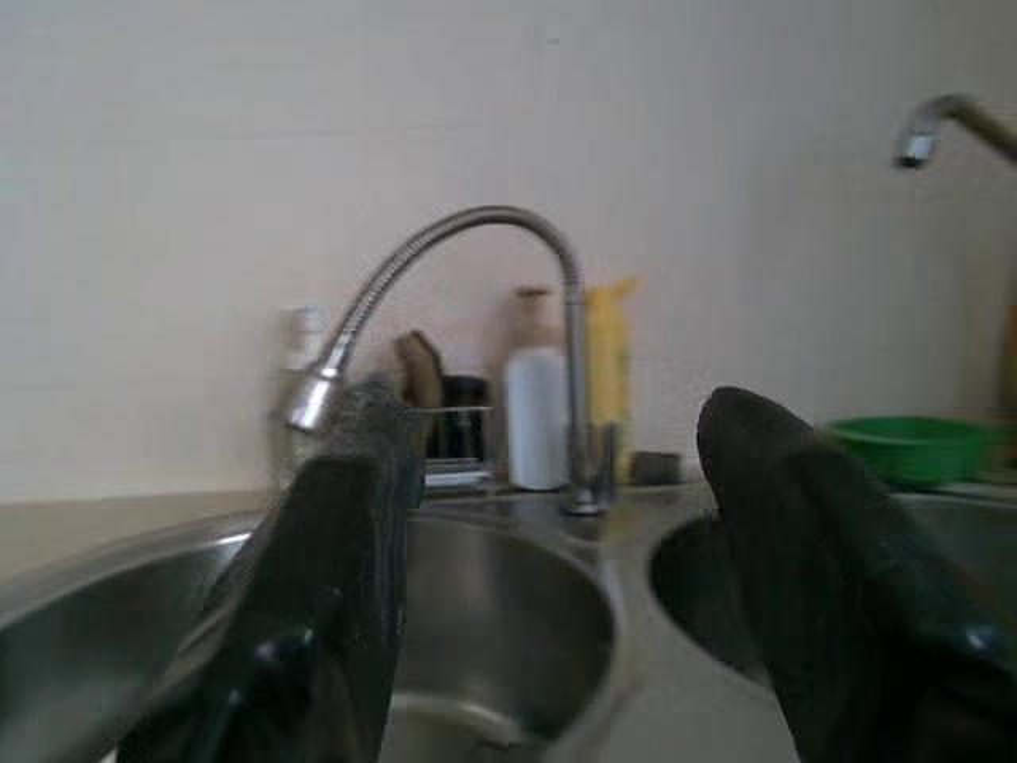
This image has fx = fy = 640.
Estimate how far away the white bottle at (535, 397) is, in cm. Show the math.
True span ≈ 18.5 cm
Endpoints: (532, 288), (539, 488)
Apparent span = √((539 − 532)² + (488 − 288)²) = 200 px
Depth = focal length × true span / apparent span = 640 × 18.5 / 200 = 59.2 cm
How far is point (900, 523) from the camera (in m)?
0.062
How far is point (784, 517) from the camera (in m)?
0.071
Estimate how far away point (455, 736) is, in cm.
49.7
